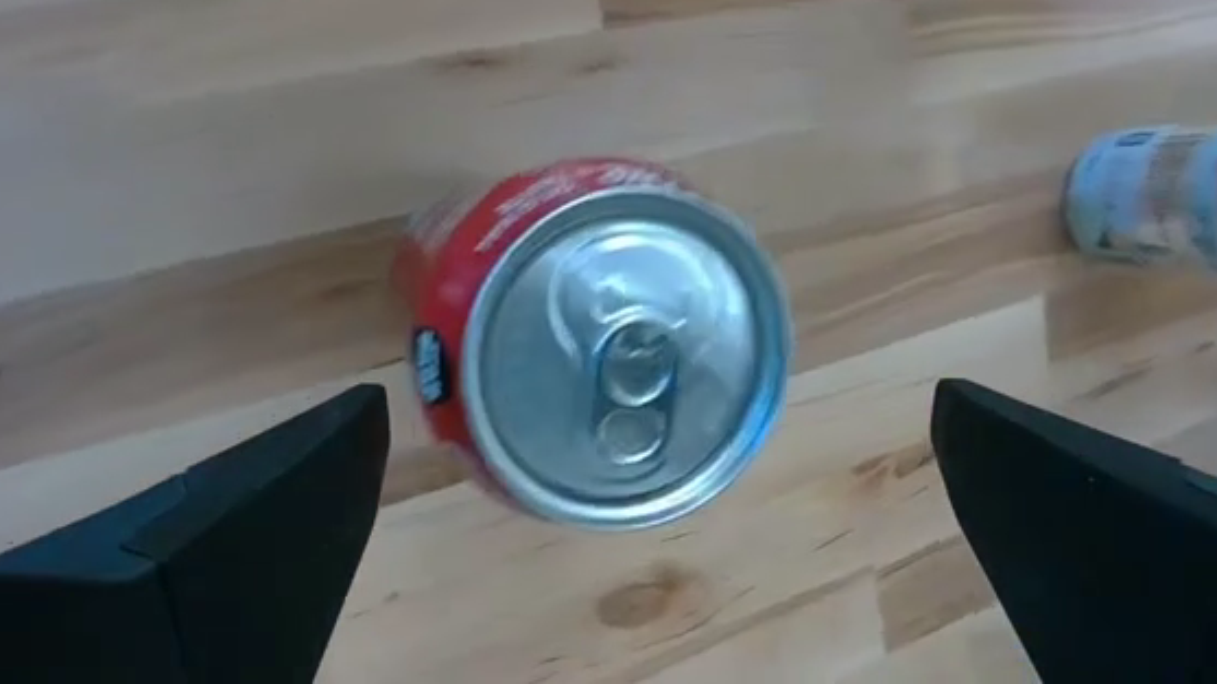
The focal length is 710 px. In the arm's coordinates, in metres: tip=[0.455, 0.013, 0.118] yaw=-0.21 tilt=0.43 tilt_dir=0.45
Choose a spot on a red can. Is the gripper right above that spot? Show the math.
Red can: at (591, 344)
Spot straight below the gripper: (649, 413)
Offset right in the image ≈ -0.010 m
Offset up in the image ≈ 0.012 m
Image right, in the arm's axes = (cos(yaw), sin(yaw)) = (cos(-0.21), sin(-0.21)) = (0.978, -0.208)
Image up, in the arm's axes = (-sin(yaw), cos(yaw)) = (0.208, 0.978)
Move = offset right * image right + offset up * image up = -0.010 * (0.978, -0.208) + 0.012 * (0.208, 0.978) = (-0.007, 0.014) m
Goal = tip + move = (0.455, 0.013) + (-0.007, 0.014) = (0.448, 0.027) m
Length of the move = sqrt((-0.007)^2 + 0.014^2) = 0.016 m
Lined up (within 0.02 m)? 0.016 < 0.02, so yes
